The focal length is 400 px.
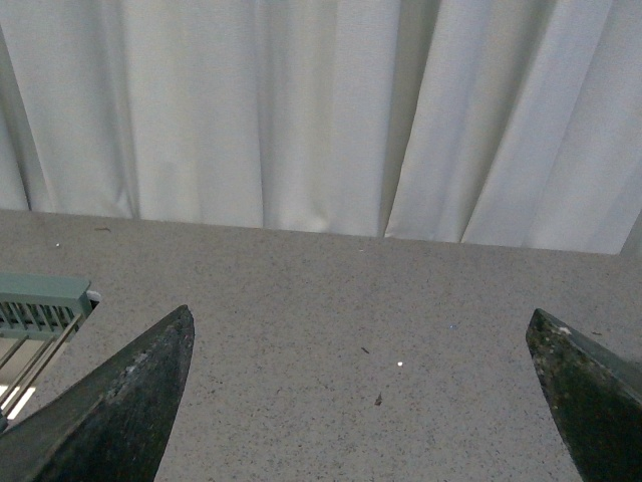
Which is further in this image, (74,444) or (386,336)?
(386,336)

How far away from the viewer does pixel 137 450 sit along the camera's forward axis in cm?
7.5

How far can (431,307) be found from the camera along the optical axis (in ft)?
1.705

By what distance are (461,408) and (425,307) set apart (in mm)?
147

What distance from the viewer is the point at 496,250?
2.109 ft

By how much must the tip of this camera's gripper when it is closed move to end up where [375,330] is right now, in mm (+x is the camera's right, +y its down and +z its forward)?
(56, 82, 376)

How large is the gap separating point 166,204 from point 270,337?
31.8 centimetres

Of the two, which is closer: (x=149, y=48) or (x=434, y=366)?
(x=434, y=366)

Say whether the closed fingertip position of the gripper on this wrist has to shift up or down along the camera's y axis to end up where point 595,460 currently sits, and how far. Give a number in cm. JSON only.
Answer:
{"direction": "down", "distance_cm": 2.4}

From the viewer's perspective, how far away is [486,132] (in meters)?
0.562

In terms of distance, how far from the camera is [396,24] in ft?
1.598

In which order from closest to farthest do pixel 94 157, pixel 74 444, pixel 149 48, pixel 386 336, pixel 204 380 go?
pixel 74 444 < pixel 204 380 < pixel 386 336 < pixel 149 48 < pixel 94 157

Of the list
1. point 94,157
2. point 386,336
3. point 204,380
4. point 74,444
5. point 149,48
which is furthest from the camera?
point 94,157

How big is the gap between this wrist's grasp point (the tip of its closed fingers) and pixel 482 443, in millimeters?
342

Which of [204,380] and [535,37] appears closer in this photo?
[204,380]

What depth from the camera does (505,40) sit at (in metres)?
0.498

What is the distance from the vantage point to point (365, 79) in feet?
1.702

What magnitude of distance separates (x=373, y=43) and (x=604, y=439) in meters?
0.509

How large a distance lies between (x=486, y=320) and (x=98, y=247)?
552 millimetres

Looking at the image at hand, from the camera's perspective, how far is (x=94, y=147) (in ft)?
1.941

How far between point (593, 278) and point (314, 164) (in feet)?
1.490

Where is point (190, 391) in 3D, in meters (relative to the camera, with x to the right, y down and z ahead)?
(-0.128, 0.142, 0.392)

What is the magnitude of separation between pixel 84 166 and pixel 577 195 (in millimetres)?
752

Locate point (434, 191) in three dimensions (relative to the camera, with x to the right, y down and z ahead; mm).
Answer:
(173, -84, 606)

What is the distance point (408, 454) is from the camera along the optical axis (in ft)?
1.163

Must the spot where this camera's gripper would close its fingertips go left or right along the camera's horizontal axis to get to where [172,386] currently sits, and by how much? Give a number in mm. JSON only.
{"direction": "left", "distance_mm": 43}

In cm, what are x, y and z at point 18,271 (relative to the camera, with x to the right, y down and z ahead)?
(-40.8, 3.3, 53.5)
